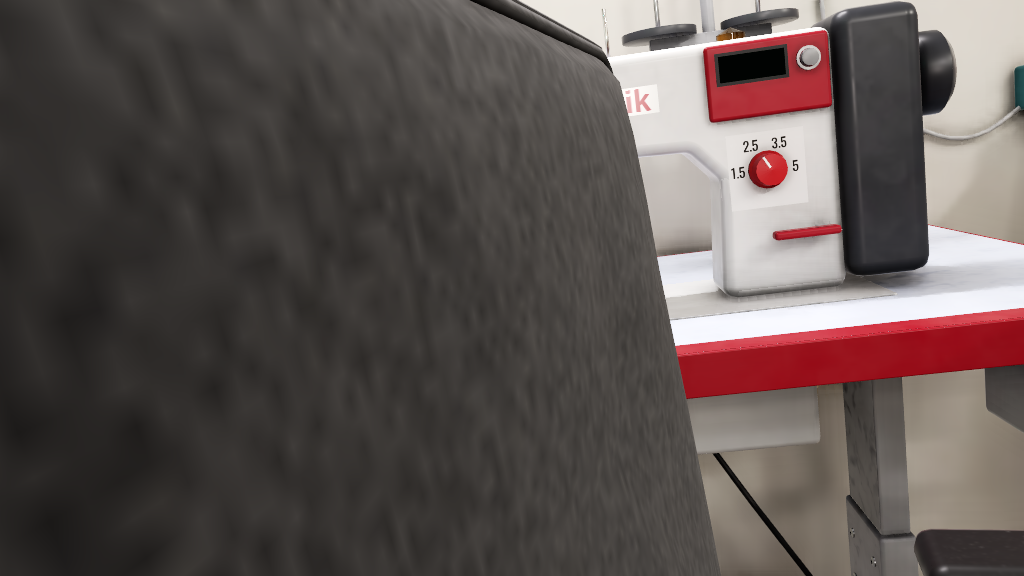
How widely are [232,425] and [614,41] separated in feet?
3.675

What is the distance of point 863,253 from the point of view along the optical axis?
2.457 feet

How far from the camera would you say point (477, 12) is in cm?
19.5

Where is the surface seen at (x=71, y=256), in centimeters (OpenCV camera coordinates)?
(-3.6, -0.3, 6.4)

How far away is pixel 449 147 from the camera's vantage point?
0.493ft

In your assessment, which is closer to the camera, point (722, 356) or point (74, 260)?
point (74, 260)

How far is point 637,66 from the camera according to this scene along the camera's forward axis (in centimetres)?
74.7

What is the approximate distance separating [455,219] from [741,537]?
121.7 cm

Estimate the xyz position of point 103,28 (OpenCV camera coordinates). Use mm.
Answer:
(-37, -24, 72)

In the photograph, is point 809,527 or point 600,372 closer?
point 600,372

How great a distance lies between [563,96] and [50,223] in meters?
0.194

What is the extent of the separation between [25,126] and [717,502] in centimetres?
126.8

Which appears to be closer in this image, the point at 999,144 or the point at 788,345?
the point at 788,345

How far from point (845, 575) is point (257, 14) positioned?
4.430 feet

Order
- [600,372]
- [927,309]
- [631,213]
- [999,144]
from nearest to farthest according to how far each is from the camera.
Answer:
[600,372], [631,213], [927,309], [999,144]

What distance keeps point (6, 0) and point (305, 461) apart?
2.10 inches

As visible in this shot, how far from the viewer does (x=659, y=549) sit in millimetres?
273

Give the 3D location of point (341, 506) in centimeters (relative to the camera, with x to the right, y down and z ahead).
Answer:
(-2.1, 2.7, 9.6)

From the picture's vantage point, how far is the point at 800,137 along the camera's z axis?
2.446 feet

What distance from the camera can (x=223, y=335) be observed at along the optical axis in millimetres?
79

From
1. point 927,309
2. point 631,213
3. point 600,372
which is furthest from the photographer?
point 927,309

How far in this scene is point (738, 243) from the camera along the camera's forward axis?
0.767 m

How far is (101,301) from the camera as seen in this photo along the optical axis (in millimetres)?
66
